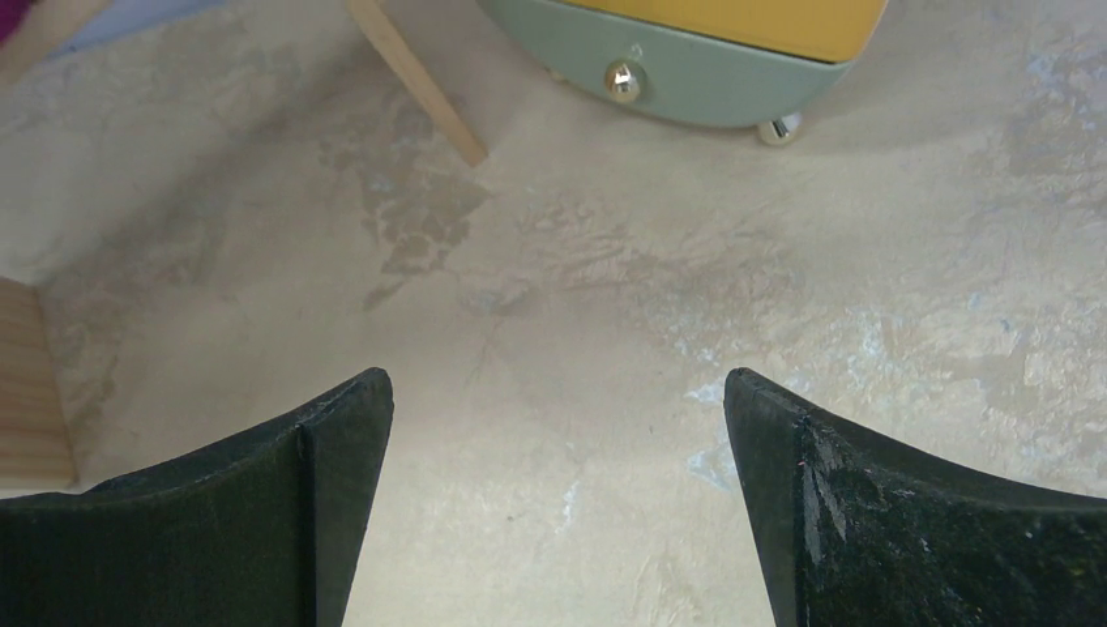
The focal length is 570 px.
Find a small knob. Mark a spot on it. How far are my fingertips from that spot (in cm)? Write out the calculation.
Where the fingertips would meet: at (557, 381), depth ≈ 15.0 cm
Small knob: at (624, 79), depth ≈ 30.6 cm
Forward = object depth − fingertip depth = 30.6 − 15.0 = 15.6 cm
Right of the fingertips ≈ 3.4 cm
Down from the fingertips ≈ -14.7 cm
Total distance = √(forward² + right² + down²) = √(15.6² + 3.4² + (-14.7)²) = 21.7 cm
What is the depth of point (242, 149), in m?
0.468
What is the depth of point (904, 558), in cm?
7.2
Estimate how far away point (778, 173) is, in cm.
33.1
